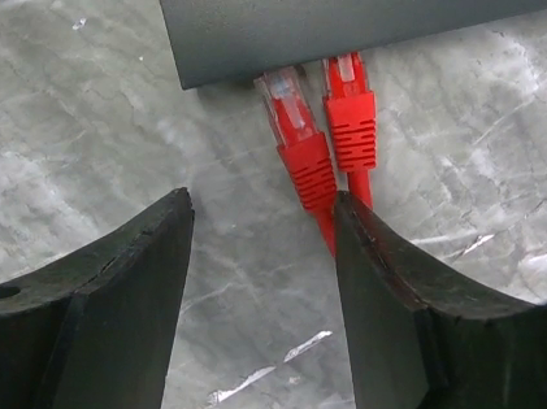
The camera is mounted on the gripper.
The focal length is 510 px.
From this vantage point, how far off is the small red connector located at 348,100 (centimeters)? ~13.7 cm
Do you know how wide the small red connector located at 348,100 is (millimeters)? ~11 mm
